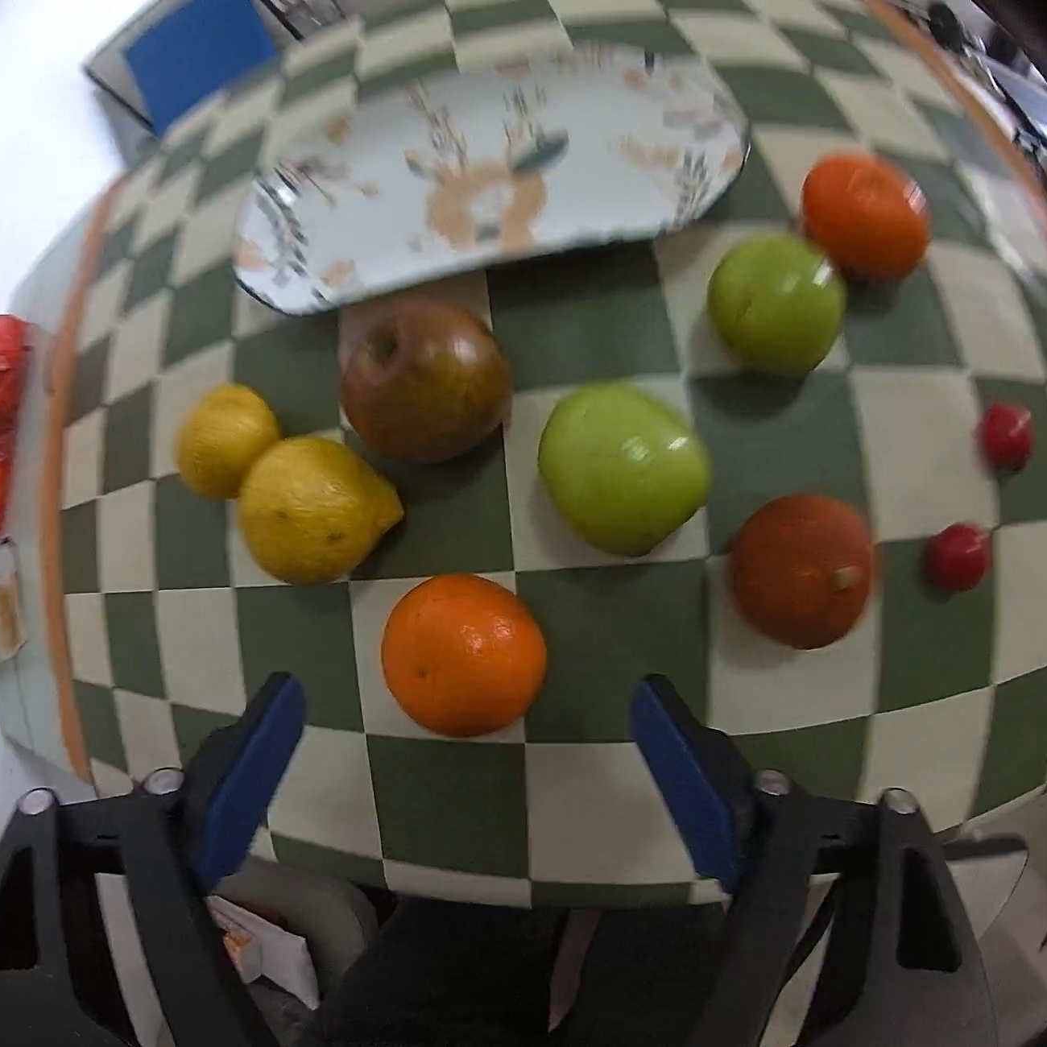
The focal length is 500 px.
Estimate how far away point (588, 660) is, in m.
0.191
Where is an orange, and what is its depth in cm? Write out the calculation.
Location: (462, 648)
Edge pixels: (416, 586), (508, 724)
Size in pixels = √((508 - 416)² + (724 - 586)²) = 166 px
Physical size ≈ 5.9 cm
Distance from the camera = focal length · physical size / size in pixels = 500 · 5.9 / 166 = 17.8 cm
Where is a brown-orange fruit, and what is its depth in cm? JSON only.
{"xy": [802, 569], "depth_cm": 12.3}
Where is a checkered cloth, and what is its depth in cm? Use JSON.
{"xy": [490, 809], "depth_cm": 20.4}
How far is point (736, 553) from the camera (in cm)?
14.8
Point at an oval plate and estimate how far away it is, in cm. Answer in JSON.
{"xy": [453, 172], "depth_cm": 20.3}
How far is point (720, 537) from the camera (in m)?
0.175
